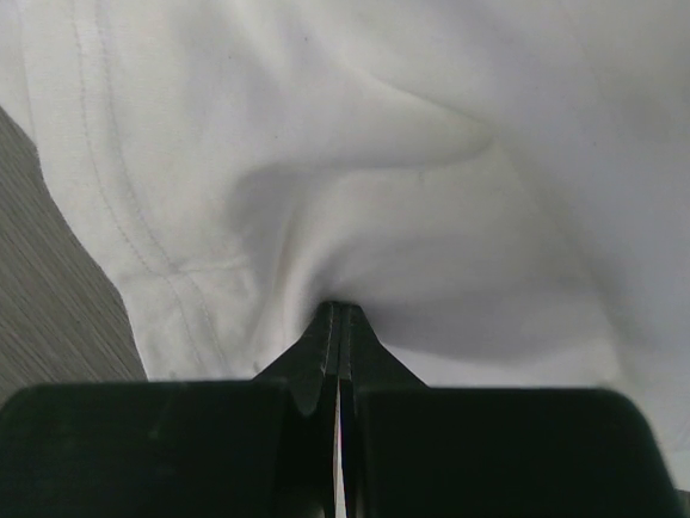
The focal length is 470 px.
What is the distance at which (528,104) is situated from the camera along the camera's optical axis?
105 millimetres

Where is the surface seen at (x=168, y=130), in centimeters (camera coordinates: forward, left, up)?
(11.4, 4.3, 3.1)

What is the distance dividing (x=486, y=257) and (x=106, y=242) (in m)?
0.10

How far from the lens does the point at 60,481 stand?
0.101ft

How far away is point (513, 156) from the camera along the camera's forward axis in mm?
114

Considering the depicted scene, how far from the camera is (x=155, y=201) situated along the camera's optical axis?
12.1 centimetres

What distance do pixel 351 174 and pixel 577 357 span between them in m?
0.09

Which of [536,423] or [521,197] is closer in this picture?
[536,423]

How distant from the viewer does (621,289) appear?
126 mm

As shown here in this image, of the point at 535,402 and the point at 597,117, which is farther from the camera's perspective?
the point at 597,117

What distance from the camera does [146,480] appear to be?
0.03m

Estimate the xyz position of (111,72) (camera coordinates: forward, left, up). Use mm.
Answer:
(109, 54, 44)

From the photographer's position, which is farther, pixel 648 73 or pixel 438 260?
pixel 438 260

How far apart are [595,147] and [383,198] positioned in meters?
0.05

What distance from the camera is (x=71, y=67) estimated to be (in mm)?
109

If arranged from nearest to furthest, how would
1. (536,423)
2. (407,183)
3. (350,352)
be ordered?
(536,423), (350,352), (407,183)

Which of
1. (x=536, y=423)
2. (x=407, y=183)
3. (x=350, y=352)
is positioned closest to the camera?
(x=536, y=423)

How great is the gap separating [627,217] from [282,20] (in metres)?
0.10

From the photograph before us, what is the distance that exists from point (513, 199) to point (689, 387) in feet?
0.26

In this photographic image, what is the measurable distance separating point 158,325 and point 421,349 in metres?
0.08

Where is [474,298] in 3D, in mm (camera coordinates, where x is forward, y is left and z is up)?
(134, -37, -11)

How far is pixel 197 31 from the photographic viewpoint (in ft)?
0.34

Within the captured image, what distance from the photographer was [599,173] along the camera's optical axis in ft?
0.36
